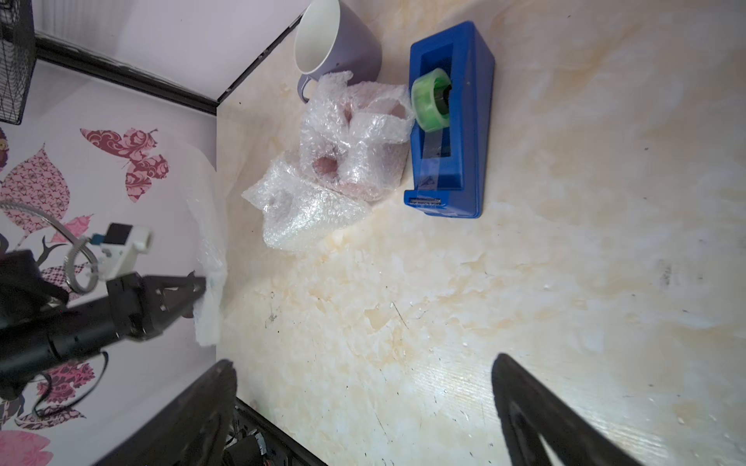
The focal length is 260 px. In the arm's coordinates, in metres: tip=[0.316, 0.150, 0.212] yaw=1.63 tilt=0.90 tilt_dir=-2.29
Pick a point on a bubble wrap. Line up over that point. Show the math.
Bubble wrap: at (304, 209)
Going straight down, the gripper lands at: (510, 303)
Gap right in the image ≈ -0.198 m
Gap up in the image ≈ 0.094 m
Image right, in the arm's axes = (cos(yaw), sin(yaw)) = (cos(1.63), sin(1.63)) = (-0.059, 0.998)
Image up, in the arm's axes = (-sin(yaw), cos(yaw)) = (-0.998, -0.059)
Move = gap right · image right + gap up · image up = -0.198 · (-0.059, 0.998) + 0.094 · (-0.998, -0.059) = (-0.082, -0.203) m
New position = tip + move = (0.316, 0.150) + (-0.082, -0.203) = (0.234, -0.053) m
Length of the move = √((-0.082)² + (-0.203)²) = 0.219 m
Lined up before the move (within 0.02 m)? 0.219 ≥ 0.02, so no
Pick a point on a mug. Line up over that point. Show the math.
Mug: at (338, 44)
Going straight down, the gripper lands at: (510, 303)
Gap right in the image ≈ -0.136 m
Gap up in the image ≈ 0.260 m
Image right, in the arm's axes = (cos(yaw), sin(yaw)) = (cos(1.63), sin(1.63)) = (-0.059, 0.998)
Image up, in the arm's axes = (-sin(yaw), cos(yaw)) = (-0.998, -0.059)
Move = gap right · image right + gap up · image up = -0.136 · (-0.059, 0.998) + 0.260 · (-0.998, -0.059) = (-0.251, -0.151) m
New position = tip + move = (0.316, 0.150) + (-0.251, -0.151) = (0.065, -0.001) m
Length of the move = √((-0.251)² + (-0.151)²) = 0.293 m
Lined up before the move (within 0.02 m)? 0.293 ≥ 0.02, so no
